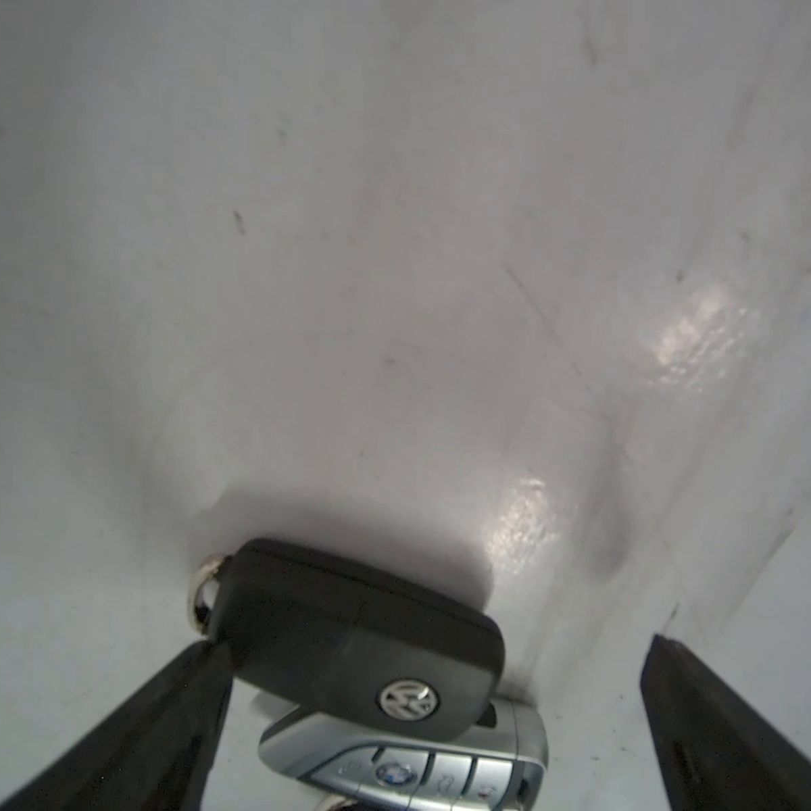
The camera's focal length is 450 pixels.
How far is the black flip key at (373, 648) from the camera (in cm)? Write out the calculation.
True span ~ 6.1 cm
Opposite edges: (216, 597), (493, 688)
Apparent span = sqrt((493 - 216)**2 + (688 - 597)**2) = 292 px
Distance from the camera = focal length * true span / apparent span = 450 * 6.1 / 292 = 9.4 cm
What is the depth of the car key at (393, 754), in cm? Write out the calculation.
True span ~ 7.5 cm
Opposite edges: (259, 754), (547, 754)
Apparent span = 547 - 259 = 288 px
Distance from the camera = focal length * true span / apparent span = 450 * 7.5 / 288 = 11.7 cm
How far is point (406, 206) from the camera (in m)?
0.073
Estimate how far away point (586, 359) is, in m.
0.084
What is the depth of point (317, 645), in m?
0.096
